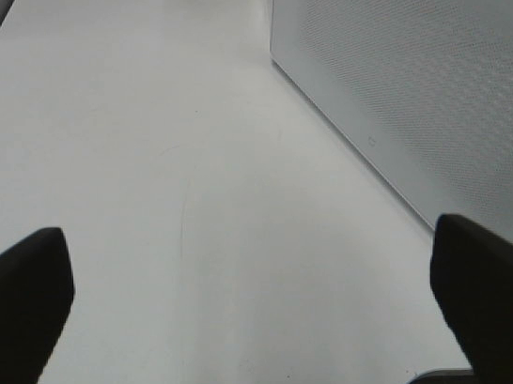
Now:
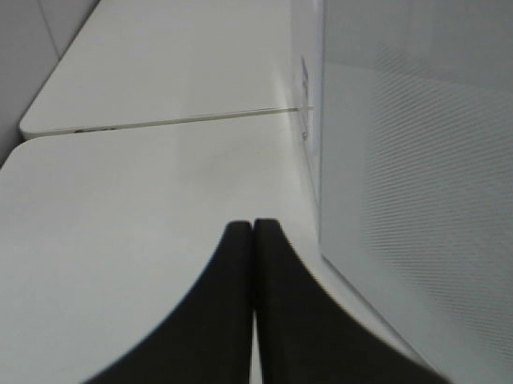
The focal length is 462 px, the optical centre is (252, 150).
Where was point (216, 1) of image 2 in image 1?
out of view
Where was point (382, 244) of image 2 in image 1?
[306, 43]
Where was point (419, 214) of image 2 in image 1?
[326, 16]
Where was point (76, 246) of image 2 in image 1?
[92, 43]
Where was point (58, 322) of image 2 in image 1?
[85, 87]
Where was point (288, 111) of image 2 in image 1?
out of view
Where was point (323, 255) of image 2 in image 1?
[273, 60]
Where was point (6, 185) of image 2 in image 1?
out of view
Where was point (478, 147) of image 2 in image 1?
out of view
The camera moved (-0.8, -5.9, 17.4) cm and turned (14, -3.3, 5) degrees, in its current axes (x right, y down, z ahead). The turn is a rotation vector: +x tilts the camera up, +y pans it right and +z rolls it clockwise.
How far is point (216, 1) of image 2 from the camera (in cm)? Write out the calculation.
Match in image 1: out of view, so can't triangulate
Depth ≈ 92.7 cm
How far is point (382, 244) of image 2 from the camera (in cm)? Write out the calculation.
Match in image 1: (306, 43)
Lens distortion: small
Corrected for the turn = (306, 43) rotated by (-14, 3.3, -5) degrees = (327, 152)
Shift in y = 152 - 244 = -92 px
Pixels from centre = 152 - 150 = 2 px
Depth = (focal length * move down - pixels from centre * move ahead) / shift = (462 * (-5.9) - 2 * 17.4) / (-92) = (-2725.8 - 34.8) / (-92) = -2760.6 / (-92) = 30.0 cm
